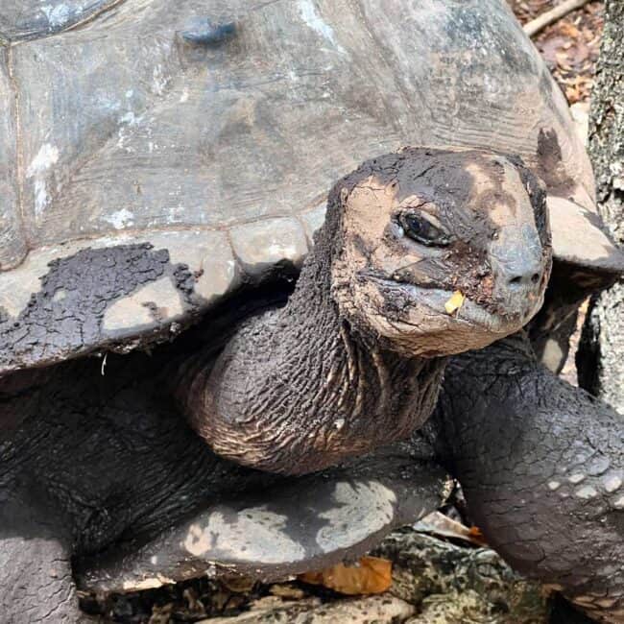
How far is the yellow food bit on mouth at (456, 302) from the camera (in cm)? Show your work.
Opposite edges: (462, 293), (446, 312)
Actual span: about 4.7 cm
Span in pixels = sqrt((462 - 446)^2 + (312 - 293)^2) = 25 px
Focal length: about 1070 px
Depth = focal length * actual span / span in pixels = 1070 * 4.7 / 25 = 201.2 cm
